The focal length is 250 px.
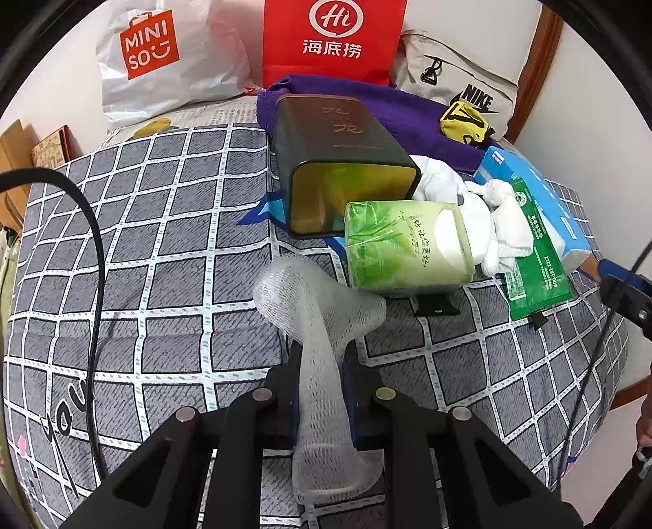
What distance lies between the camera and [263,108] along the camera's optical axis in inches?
7.11

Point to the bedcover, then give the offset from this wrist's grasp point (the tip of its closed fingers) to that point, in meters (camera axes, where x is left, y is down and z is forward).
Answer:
(162, 252), offset (0.106, -0.054, 0.012)

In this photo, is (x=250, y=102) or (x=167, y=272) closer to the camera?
(x=167, y=272)

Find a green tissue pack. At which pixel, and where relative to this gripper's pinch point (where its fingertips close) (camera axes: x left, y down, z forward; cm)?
(407, 243), offset (-4.8, -5.6, 0.1)

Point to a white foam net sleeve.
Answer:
[318,301]

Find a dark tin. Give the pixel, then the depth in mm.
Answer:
(342,158), 119 mm

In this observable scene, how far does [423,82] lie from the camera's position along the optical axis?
32.1 centimetres

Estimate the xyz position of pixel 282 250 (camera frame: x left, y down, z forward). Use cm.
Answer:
(2.4, -1.9, 14.9)

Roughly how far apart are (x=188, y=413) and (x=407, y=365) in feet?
0.361

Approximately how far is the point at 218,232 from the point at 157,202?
0.074 meters

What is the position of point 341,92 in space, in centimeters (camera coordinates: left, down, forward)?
(-3.3, -31.1, 32.4)

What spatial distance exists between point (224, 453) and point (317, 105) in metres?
0.212

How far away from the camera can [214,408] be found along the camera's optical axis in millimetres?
101

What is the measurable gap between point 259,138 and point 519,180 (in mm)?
257

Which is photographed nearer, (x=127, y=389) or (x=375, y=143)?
(x=127, y=389)

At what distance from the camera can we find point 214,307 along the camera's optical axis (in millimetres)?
128

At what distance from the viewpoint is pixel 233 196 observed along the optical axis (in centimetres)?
17.4

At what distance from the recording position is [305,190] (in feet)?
0.432

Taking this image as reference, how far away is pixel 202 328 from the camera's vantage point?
0.396 ft

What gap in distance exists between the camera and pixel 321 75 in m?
0.311

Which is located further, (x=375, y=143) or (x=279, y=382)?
(x=375, y=143)
